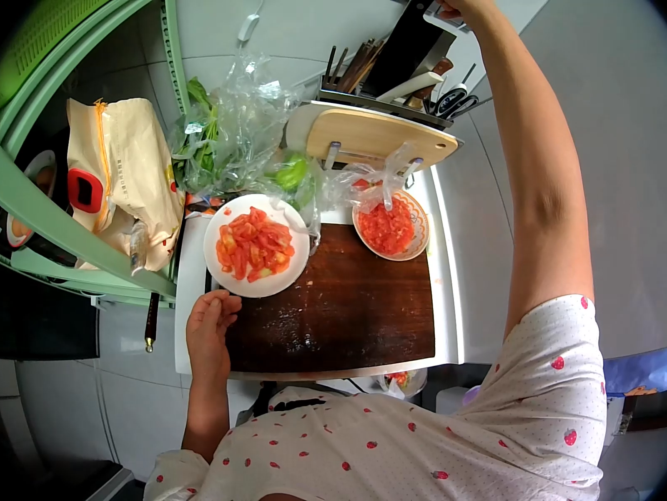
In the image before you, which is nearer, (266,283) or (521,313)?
(521,313)

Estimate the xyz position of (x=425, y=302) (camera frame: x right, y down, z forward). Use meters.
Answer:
(0.199, 0.113, 0.527)

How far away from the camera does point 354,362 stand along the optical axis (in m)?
0.463

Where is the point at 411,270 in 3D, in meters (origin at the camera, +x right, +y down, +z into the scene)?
(0.172, 0.045, 0.549)

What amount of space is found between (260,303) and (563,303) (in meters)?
0.442

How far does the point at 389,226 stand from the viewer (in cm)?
51.4

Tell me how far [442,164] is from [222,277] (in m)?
0.621

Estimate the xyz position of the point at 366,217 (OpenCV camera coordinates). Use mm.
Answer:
(69, -69, 526)

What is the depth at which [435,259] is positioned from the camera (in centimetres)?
59.9

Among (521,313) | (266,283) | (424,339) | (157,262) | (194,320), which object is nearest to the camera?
(521,313)

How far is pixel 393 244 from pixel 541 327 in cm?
40.0

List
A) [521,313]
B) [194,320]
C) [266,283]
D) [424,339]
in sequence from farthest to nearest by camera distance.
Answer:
[424,339] → [266,283] → [194,320] → [521,313]

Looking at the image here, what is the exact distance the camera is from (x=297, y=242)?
0.480 metres

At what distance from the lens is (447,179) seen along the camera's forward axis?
0.635 m

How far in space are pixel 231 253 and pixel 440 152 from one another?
1.433 feet

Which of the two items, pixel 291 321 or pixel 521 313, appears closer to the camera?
pixel 521 313

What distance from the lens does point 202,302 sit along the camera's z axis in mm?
306

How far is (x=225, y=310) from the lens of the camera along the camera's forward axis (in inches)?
13.41

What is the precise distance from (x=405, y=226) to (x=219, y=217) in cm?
38.5

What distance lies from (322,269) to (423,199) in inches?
13.86

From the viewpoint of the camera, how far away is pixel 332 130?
1.348ft

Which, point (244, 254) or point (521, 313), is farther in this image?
point (244, 254)

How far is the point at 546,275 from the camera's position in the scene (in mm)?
132
